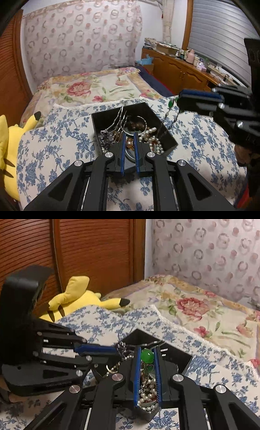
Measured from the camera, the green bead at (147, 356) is 0.116 meters away.
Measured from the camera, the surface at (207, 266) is 1.568 meters away.
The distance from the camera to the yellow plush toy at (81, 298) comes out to 0.680 meters.
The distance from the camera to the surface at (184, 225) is 1.453 meters.
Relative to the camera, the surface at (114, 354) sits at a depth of 0.179 meters.
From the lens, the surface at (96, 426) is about 0.048 meters away.
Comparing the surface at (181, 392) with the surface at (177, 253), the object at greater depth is the surface at (177, 253).
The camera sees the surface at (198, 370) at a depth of 0.254 meters.
